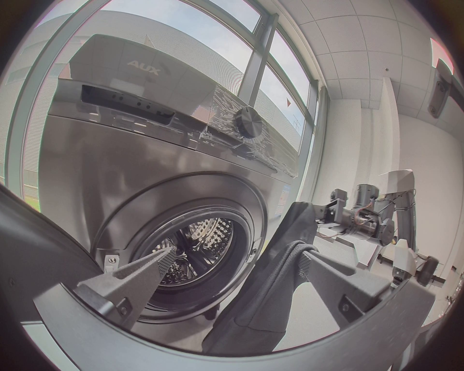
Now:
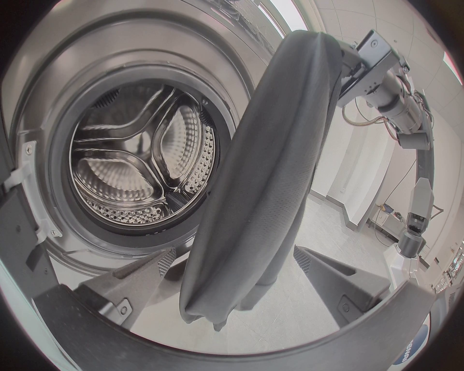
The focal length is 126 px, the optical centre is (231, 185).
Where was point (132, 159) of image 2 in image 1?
hidden
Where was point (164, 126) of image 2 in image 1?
hidden
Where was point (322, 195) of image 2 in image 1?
[332, 237]
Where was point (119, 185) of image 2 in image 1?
hidden
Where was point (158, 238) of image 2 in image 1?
[188, 296]
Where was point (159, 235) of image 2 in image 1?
[188, 293]
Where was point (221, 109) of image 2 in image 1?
[240, 220]
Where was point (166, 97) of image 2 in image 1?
hidden
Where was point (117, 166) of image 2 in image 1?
hidden
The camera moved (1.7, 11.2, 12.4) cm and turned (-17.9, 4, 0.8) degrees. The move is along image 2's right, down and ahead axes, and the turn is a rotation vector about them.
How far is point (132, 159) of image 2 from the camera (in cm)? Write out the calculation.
Same point in image 1: hidden, so can't triangulate
Depth by eye ≈ 34.0 cm
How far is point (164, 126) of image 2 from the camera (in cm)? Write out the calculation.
Same point in image 1: hidden, so can't triangulate
Depth by eye ≈ 37.4 cm
